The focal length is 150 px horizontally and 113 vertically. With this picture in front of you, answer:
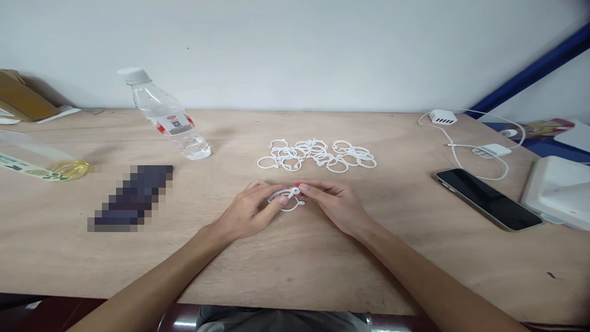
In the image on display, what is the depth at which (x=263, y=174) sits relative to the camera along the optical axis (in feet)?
1.08

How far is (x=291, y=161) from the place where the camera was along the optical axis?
1.186ft

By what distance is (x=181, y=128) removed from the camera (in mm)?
253

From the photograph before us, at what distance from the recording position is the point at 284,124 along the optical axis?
472mm

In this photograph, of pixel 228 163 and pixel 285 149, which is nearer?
pixel 228 163

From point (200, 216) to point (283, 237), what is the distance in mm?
153

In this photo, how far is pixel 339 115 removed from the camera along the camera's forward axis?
544 millimetres

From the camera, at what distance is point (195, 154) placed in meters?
0.35

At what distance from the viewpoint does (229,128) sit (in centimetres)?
43.8

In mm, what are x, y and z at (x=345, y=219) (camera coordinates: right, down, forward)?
(65, 92, 211)

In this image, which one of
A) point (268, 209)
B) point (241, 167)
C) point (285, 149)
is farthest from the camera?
point (285, 149)

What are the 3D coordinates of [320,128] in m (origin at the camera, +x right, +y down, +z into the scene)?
(0.076, -0.151, 0.469)

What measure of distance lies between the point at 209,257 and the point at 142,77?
342mm

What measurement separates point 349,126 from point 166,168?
52.1 cm

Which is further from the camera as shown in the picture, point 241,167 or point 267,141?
point 267,141

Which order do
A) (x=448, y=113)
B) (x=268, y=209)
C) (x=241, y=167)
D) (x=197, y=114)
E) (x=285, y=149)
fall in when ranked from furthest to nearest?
(x=448, y=113) → (x=197, y=114) → (x=285, y=149) → (x=241, y=167) → (x=268, y=209)

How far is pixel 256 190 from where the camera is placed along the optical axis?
22.6 cm

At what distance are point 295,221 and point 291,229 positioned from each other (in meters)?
0.02

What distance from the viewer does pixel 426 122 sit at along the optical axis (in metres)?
0.53

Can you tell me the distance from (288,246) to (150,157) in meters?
0.40

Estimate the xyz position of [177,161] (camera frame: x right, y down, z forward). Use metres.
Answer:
(-0.282, -0.013, 0.330)

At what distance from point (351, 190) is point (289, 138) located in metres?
0.26

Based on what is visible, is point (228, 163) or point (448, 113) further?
point (448, 113)
